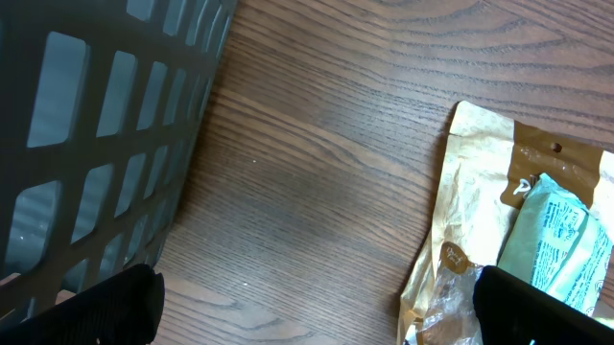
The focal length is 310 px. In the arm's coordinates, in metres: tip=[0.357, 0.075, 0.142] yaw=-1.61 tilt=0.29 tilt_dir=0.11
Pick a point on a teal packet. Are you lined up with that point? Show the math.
Teal packet: at (557, 249)
Spot straight below the gripper: (315, 185)
Offset right in the picture ~ 0.153 m
Offset up in the picture ~ -0.028 m
Picture right, in the arm's axes = (cos(yaw), sin(yaw)) = (cos(-1.61), sin(-1.61)) = (-0.039, -0.999)
Picture up, in the arm's axes = (-sin(yaw), cos(yaw)) = (0.999, -0.039)
Move = offset right * picture right + offset up * picture up = 0.153 * (-0.039, -0.999) + (-0.028) * (0.999, -0.039) = (-0.034, -0.152) m
Goal = tip + move = (0.357, 0.075) + (-0.034, -0.152) = (0.323, -0.077) m
Length of the move = sqrt((-0.034)**2 + (-0.152)**2) = 0.156 m
Lined up (within 0.02 m)? 0.156 >= 0.02, so no
